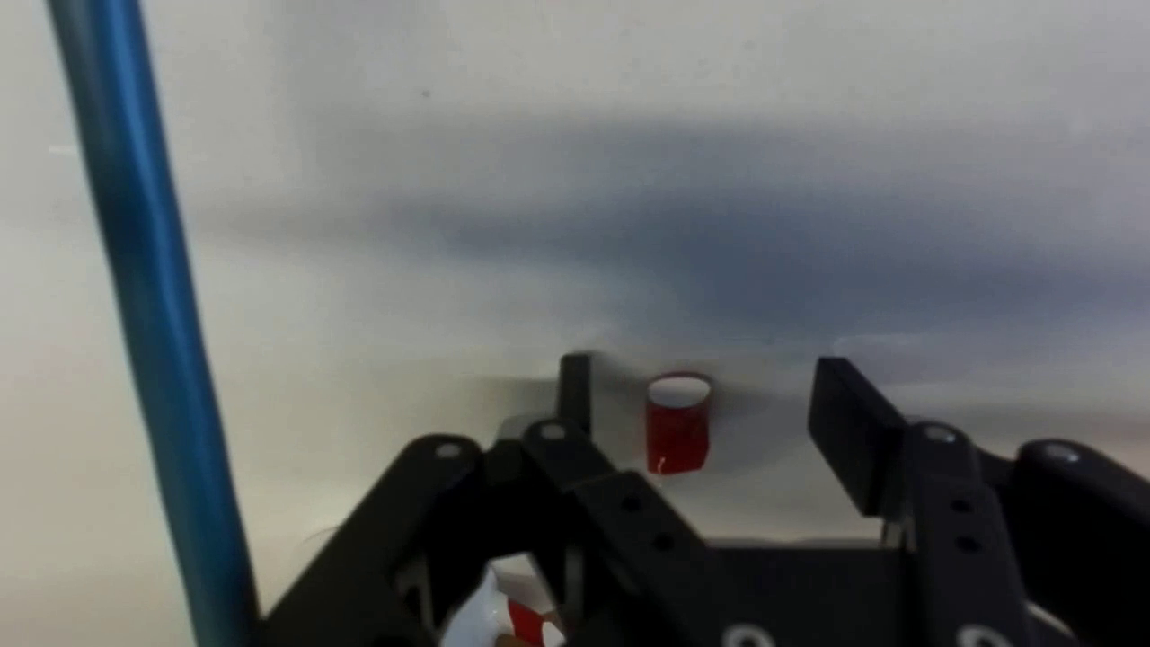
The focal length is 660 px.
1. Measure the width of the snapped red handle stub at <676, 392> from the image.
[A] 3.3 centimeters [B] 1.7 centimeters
[B]
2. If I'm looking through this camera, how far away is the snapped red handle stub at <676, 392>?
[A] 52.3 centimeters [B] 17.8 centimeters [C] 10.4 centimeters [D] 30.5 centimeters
[B]
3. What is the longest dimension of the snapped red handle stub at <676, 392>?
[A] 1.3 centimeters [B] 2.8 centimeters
[B]
